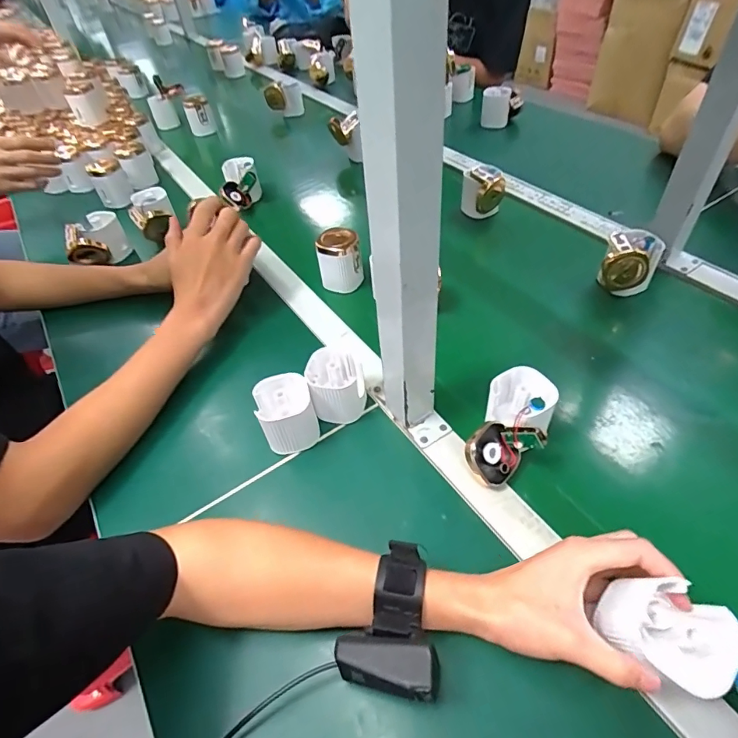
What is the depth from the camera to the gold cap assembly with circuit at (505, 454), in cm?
42.0
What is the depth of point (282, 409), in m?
0.438
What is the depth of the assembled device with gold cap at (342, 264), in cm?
63.4
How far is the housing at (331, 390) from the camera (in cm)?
48.3
